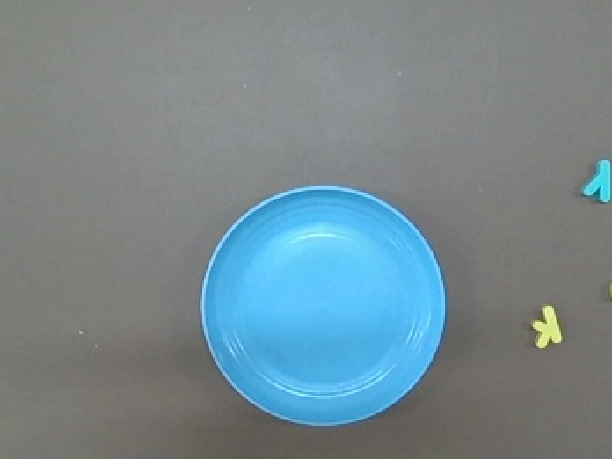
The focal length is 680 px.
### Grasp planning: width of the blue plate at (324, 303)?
195 mm

